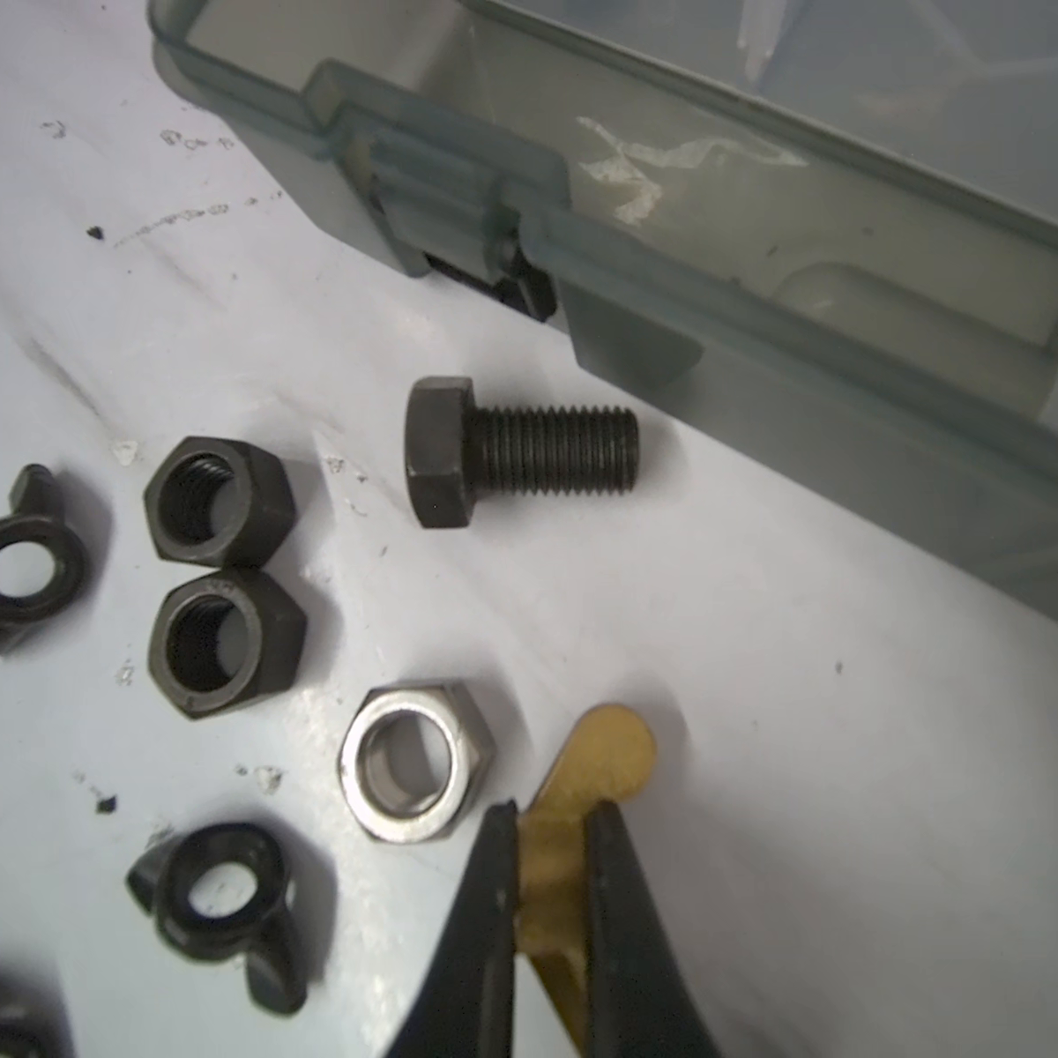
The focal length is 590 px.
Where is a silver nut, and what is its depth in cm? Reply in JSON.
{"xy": [399, 813], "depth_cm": 10.1}
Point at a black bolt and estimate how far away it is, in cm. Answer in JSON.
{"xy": [475, 450], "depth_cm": 10.2}
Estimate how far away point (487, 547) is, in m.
0.12
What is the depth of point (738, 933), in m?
0.10
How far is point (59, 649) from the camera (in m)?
0.13
